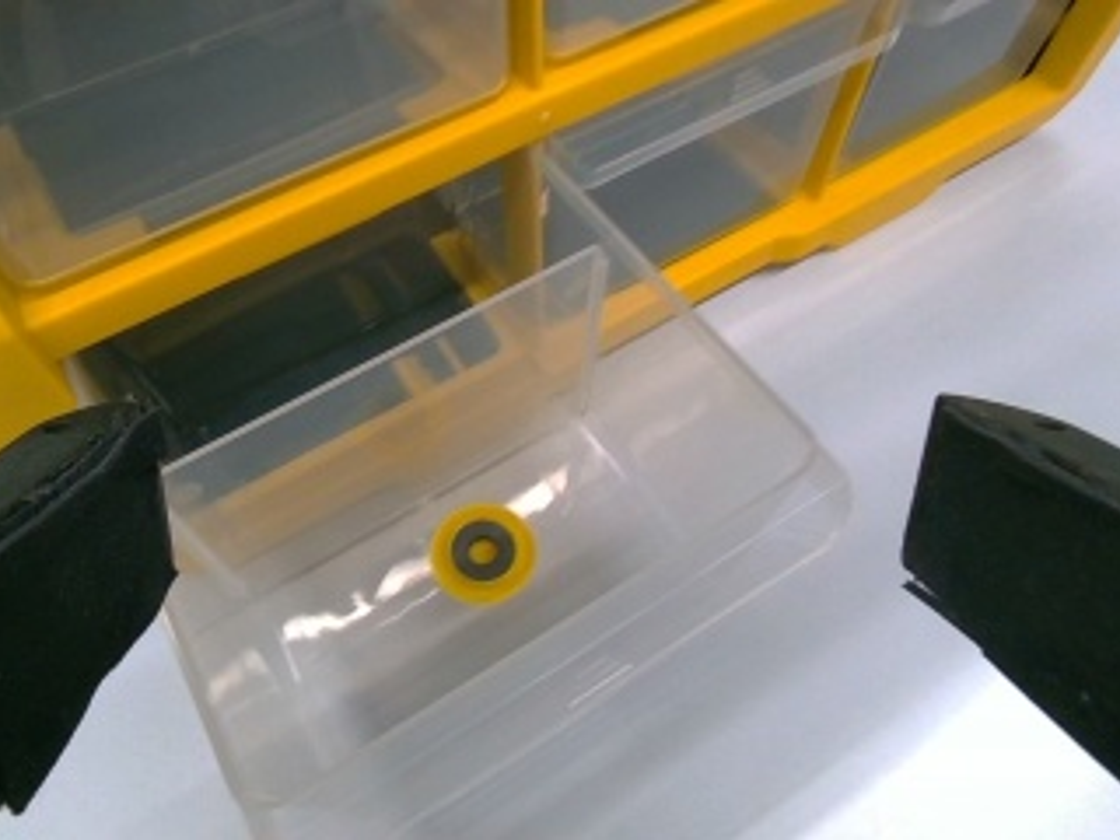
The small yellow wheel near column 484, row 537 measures 0.030 m across.
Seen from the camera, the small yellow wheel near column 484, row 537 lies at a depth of 0.222 m.
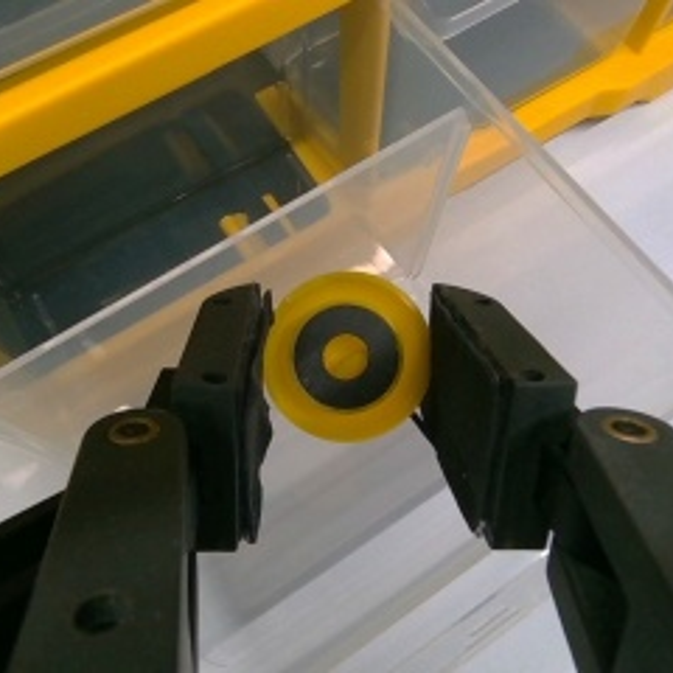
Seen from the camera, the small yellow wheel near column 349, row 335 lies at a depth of 0.093 m.
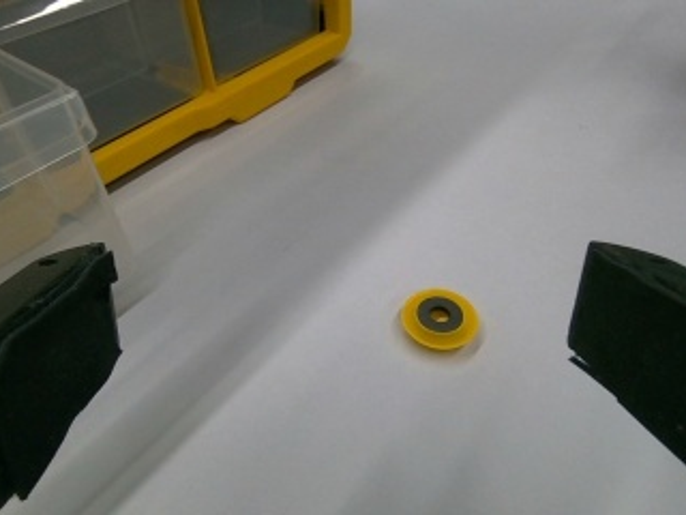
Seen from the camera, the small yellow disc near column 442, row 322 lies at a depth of 0.184 m.
